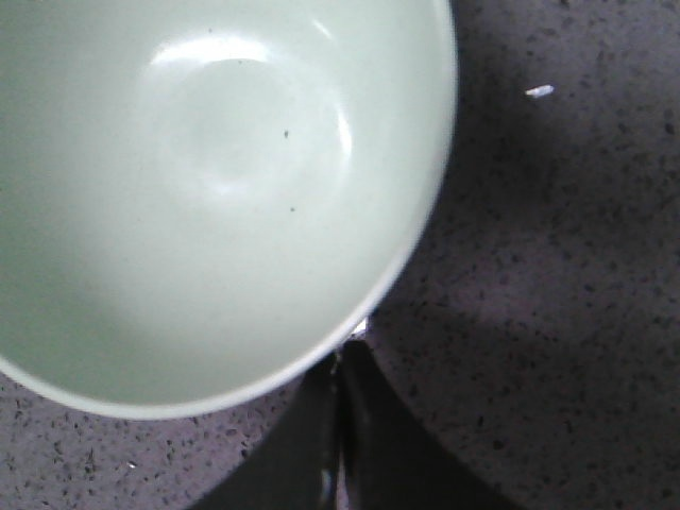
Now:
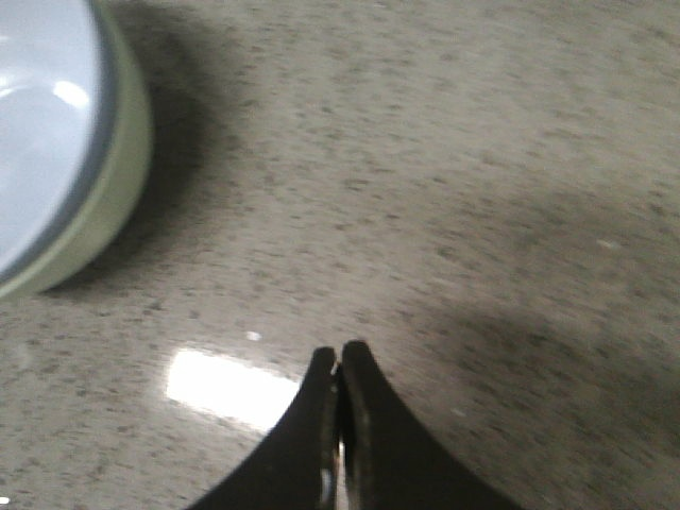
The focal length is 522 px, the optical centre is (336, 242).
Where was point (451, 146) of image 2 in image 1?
out of view
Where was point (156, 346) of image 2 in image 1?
hidden
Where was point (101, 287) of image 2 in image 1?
hidden
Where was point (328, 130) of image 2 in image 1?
out of view
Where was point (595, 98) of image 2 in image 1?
out of view
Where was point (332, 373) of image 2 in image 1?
on the gripper
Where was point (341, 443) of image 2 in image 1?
on the gripper
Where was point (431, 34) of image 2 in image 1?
out of view
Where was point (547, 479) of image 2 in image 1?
out of view
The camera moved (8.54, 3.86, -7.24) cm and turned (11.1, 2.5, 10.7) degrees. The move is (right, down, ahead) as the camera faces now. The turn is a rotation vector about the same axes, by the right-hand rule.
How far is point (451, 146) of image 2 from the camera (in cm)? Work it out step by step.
In image 1: out of view, so can't triangulate
Estimated depth ≈ 20.8 cm
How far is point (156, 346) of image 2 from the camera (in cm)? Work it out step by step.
In image 1: hidden, so can't triangulate
Estimated depth ≈ 21.5 cm
